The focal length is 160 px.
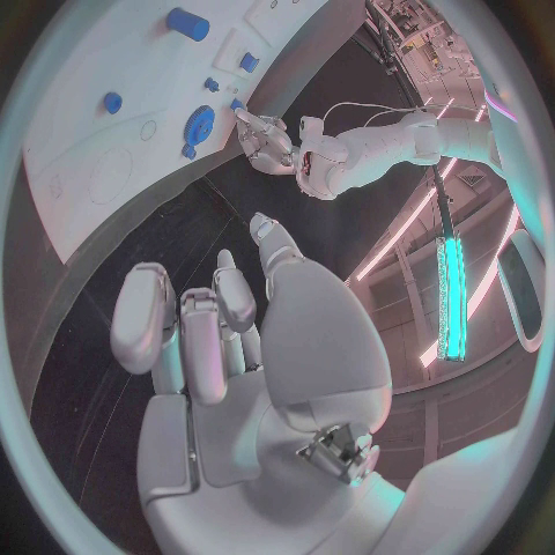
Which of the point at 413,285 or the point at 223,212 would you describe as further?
the point at 413,285

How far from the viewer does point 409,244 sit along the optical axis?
2312mm

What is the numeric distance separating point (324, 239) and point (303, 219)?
0.232 meters

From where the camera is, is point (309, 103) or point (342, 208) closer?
point (309, 103)

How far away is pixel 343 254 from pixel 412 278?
1667 mm

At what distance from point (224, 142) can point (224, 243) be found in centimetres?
56.2

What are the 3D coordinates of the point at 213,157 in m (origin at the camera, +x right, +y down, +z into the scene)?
(-0.157, -0.250, 0.348)

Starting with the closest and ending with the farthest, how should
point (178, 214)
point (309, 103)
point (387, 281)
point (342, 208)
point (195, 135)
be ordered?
point (195, 135), point (309, 103), point (178, 214), point (342, 208), point (387, 281)

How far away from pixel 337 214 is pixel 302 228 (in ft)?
0.930

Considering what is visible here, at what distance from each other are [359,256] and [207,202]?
124.3 centimetres

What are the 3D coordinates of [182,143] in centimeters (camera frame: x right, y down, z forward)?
(-15.1, -17.6, 19.7)

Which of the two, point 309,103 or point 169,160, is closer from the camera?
point 169,160

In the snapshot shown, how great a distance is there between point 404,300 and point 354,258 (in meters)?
1.888

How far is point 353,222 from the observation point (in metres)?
1.120

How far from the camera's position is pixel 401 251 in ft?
7.073

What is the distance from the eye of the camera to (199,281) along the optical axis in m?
0.761

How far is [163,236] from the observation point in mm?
623

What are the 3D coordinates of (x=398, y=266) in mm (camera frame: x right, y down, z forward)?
(2296, -144, 2323)

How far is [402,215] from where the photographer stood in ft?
7.291

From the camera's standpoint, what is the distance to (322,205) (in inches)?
41.09

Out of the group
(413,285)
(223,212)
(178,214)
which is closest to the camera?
(178,214)

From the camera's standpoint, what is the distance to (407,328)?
204.2 centimetres

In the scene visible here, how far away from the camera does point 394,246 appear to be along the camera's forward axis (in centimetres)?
229.5
